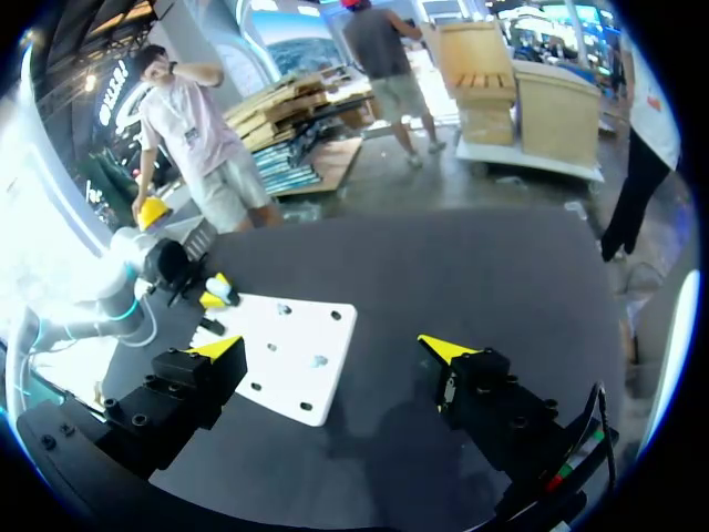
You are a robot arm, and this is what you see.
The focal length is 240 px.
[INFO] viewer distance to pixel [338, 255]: 37.9 cm
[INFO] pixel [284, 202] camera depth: 218.0 cm
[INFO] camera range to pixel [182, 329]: 40.2 cm
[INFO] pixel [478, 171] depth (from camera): 140.6 cm
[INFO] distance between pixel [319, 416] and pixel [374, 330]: 12.1 cm
